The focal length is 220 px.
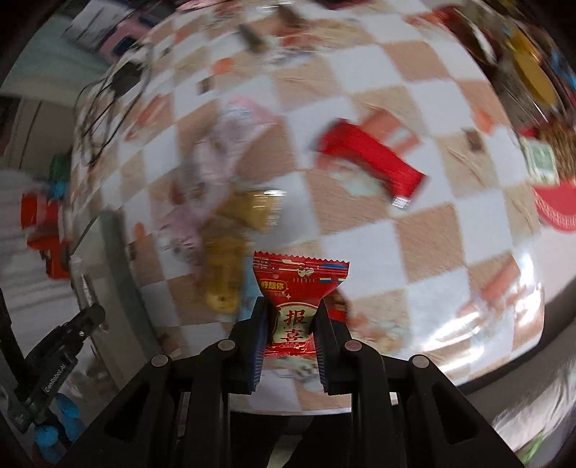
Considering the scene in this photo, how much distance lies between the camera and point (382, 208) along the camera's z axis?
0.651 ft

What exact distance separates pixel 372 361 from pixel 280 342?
0.06 meters

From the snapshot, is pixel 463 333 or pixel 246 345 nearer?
pixel 246 345

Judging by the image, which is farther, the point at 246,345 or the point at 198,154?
the point at 198,154

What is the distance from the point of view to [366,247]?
0.21 meters

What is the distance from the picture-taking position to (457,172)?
0.17 m

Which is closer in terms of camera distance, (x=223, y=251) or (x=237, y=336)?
(x=237, y=336)

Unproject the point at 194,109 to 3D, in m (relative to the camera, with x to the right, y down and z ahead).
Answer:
(-0.123, -0.176, 0.230)

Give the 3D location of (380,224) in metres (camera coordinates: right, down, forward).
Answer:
(0.087, -0.021, 0.201)

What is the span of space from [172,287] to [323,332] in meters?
0.25

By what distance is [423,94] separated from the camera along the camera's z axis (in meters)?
0.17

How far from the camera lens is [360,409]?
0.05 metres

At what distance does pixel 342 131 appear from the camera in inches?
7.51

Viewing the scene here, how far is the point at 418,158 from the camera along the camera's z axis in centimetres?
18.3

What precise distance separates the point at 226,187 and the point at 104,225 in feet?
0.80

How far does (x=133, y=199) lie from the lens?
27.0 cm

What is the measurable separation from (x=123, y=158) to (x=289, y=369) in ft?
1.32
